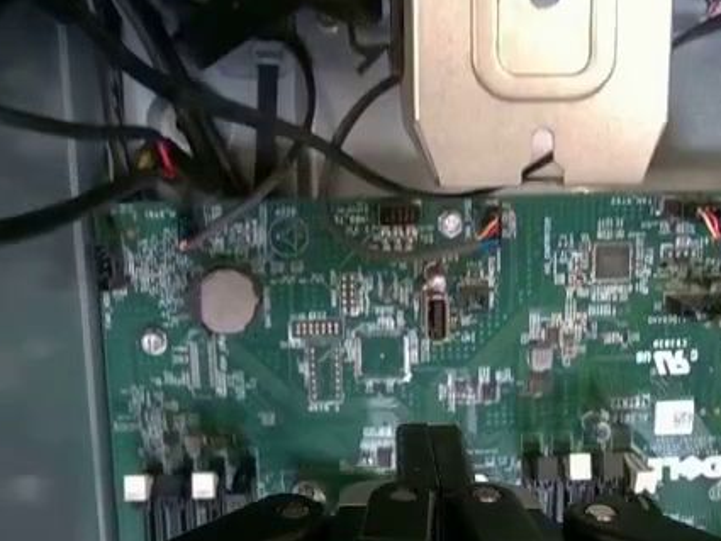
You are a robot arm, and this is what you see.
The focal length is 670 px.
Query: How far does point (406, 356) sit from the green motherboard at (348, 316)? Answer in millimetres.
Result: About 23 mm
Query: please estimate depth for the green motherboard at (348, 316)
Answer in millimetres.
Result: About 215 mm
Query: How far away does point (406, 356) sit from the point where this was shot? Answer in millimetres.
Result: About 217 mm
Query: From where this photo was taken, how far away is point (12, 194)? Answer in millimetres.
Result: About 166 mm
